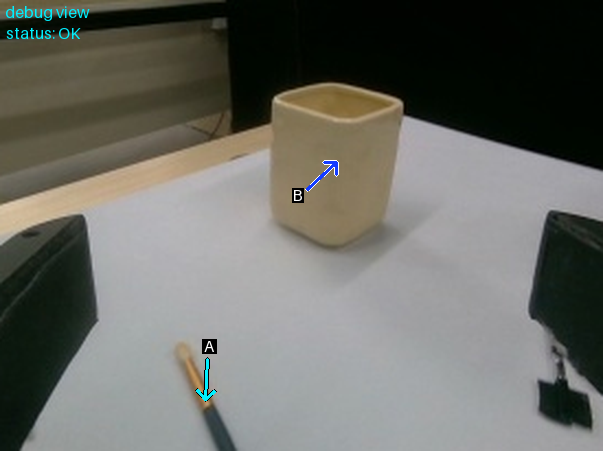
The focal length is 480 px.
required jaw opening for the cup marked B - 10 cm.
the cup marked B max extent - 14 cm.
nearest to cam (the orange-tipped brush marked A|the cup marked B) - The orange-tipped brush.
